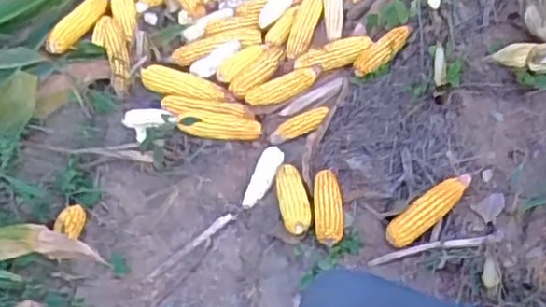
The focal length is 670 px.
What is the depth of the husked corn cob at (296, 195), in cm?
132.5
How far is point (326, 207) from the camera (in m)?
1.249
